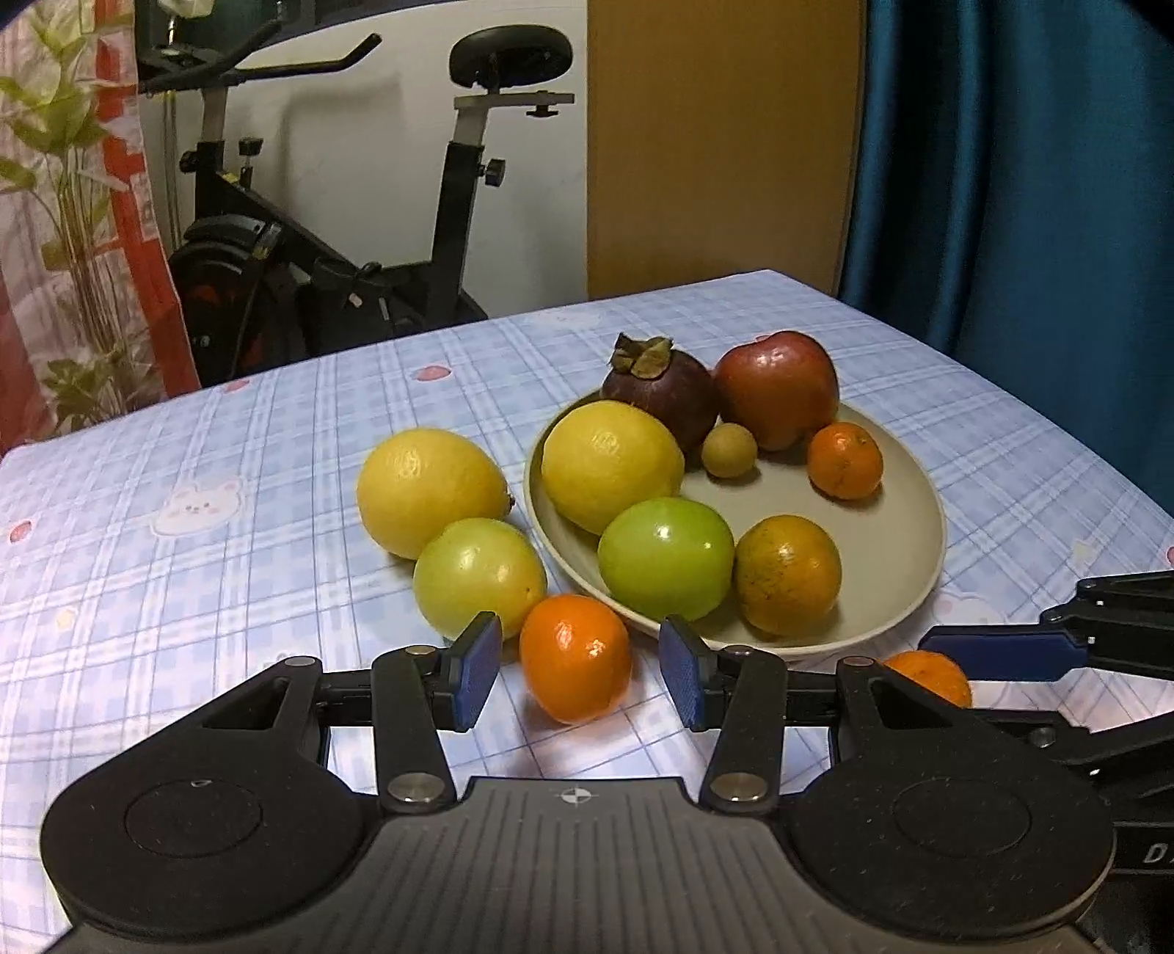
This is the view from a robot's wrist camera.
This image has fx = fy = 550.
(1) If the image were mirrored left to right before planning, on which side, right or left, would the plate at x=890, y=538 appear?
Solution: left
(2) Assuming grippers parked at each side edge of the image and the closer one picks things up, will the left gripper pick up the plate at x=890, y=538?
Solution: no
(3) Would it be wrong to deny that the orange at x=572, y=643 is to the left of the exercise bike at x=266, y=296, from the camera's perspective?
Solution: no
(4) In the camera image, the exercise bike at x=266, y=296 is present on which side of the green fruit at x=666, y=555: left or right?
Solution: left
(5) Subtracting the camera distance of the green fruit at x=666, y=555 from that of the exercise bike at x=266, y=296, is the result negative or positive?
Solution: positive
